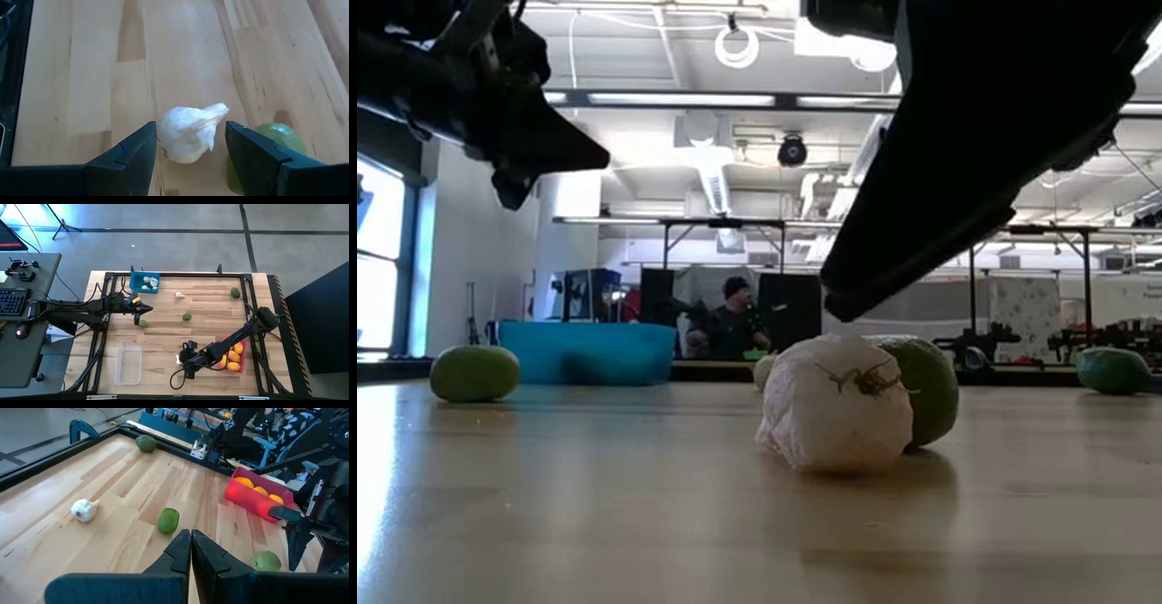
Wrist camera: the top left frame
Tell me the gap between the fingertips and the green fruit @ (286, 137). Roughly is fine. 0.06 m
